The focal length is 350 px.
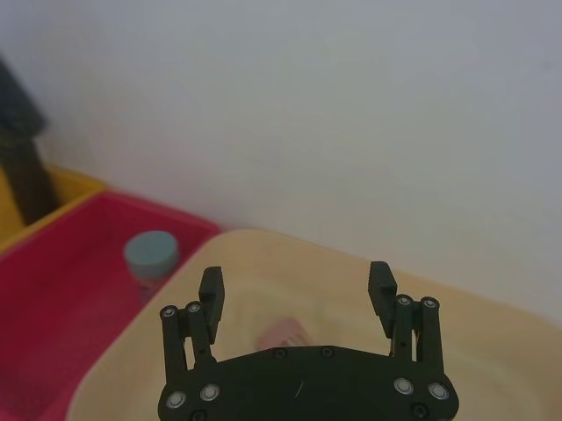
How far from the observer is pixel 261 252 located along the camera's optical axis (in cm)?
38.2

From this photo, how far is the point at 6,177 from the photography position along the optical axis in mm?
418

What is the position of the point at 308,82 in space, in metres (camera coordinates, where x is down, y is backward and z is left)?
(-0.105, -0.281, -0.021)

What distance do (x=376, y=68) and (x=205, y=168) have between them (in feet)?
0.676

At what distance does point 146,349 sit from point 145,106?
0.241 meters

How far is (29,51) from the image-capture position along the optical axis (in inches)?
15.08

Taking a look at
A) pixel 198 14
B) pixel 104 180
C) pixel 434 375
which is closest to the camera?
pixel 434 375

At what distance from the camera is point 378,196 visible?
313mm

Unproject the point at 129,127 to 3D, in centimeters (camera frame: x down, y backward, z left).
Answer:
(-9.4, -38.8, 17.3)

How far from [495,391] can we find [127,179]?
462 mm

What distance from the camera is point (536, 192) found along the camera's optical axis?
10.13 inches

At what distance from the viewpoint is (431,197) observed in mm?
293

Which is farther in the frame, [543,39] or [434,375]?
[543,39]

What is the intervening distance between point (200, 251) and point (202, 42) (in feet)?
0.637

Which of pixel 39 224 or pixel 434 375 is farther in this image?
pixel 39 224

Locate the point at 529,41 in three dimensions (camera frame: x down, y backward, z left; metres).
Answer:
(-0.104, -0.211, -0.152)

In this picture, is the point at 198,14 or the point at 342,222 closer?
the point at 198,14

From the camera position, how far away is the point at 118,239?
449mm

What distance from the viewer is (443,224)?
0.991 feet

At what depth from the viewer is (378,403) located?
0.098 meters

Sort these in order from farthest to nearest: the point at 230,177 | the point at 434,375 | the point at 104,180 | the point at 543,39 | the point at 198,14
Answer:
the point at 104,180 → the point at 230,177 → the point at 198,14 → the point at 543,39 → the point at 434,375

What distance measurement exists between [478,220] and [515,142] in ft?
0.235

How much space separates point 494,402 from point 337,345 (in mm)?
149
